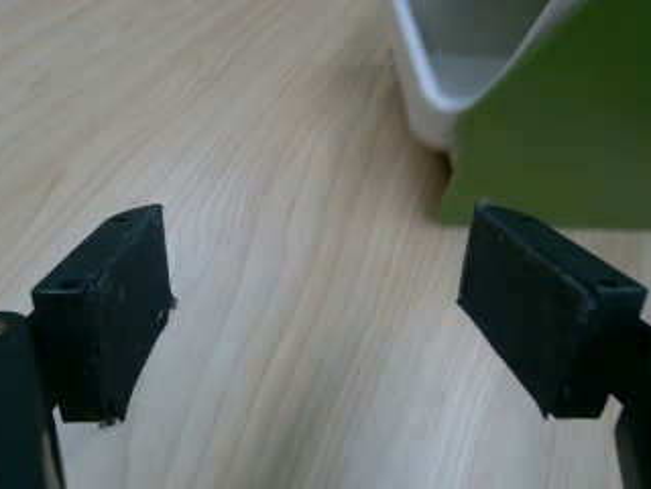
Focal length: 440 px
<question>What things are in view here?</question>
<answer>A white container, a green panel and two black gripper fingers are in view over a wood-grain surface.</answer>
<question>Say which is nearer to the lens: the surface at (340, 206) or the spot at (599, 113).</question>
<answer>Between the surface at (340, 206) and the spot at (599, 113), the one closer to the camera is the spot at (599, 113).</answer>
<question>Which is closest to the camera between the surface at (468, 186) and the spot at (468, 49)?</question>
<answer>From the camera's viewpoint, the closer of the surface at (468, 186) and the spot at (468, 49) is the surface at (468, 186).</answer>
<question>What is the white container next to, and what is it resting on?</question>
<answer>The white container is next to a green panel and rests on a wood-grain surface.</answer>
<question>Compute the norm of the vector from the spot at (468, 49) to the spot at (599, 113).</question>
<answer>Taking depth into account, the spot at (468, 49) and the spot at (599, 113) are 148mm apart.</answer>
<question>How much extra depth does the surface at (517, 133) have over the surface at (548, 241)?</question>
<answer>Behind the surface at (548, 241), at a greater camera distance, sits the surface at (517, 133), by 88mm.</answer>
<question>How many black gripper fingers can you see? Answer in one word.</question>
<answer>Two</answer>
